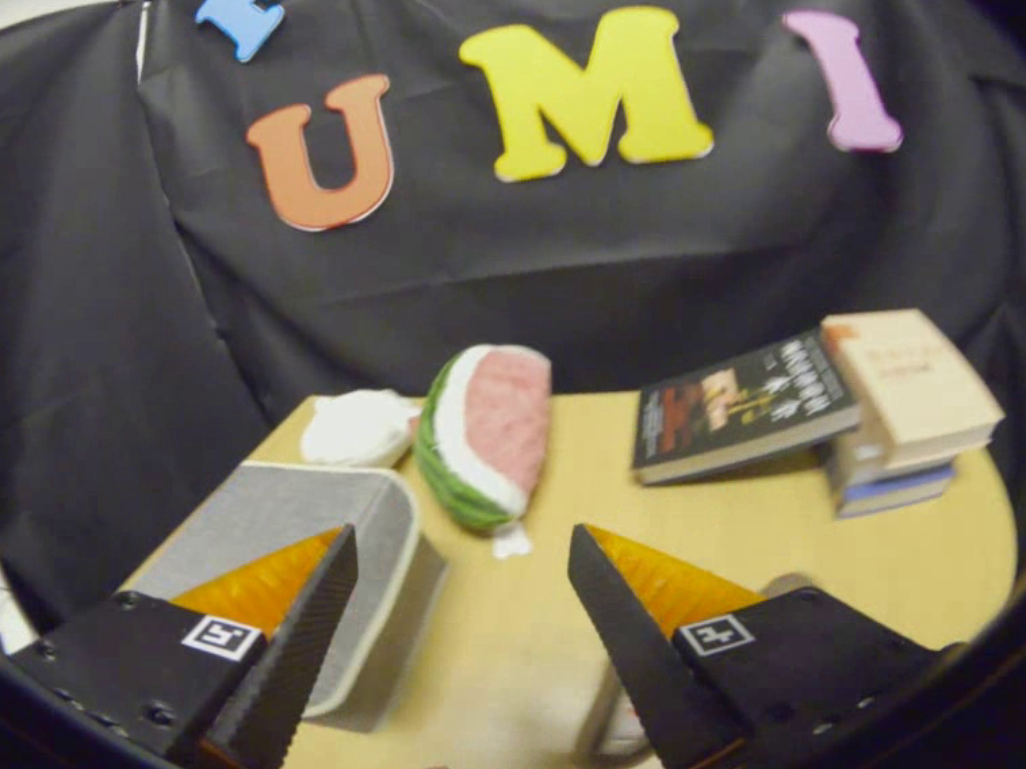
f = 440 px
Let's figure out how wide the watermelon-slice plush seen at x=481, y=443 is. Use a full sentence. The real width of the watermelon-slice plush seen at x=481, y=443 is roughly 14.0 cm.
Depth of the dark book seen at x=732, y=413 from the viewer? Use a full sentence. The dark book seen at x=732, y=413 has a depth from the camera of 42.2 cm.
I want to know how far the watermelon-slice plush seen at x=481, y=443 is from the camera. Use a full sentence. Judging by eye, the watermelon-slice plush seen at x=481, y=443 is 43.4 cm from the camera.
